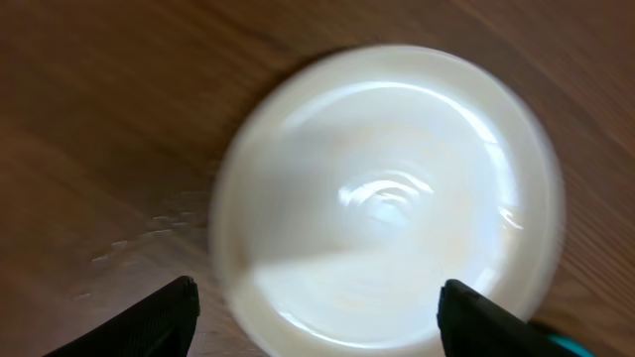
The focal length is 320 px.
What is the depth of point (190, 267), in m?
0.191
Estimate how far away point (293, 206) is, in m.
0.188
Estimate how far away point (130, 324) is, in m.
0.065
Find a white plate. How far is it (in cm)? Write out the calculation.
Position in the image: (389, 189)
Endpoints: (214, 201), (562, 201)
Apparent size = 562 - 214 = 348 px
Actual size: about 22.7 cm
Depth = focal length * actual size / apparent size = 320 * 22.7 / 348 = 20.9 cm
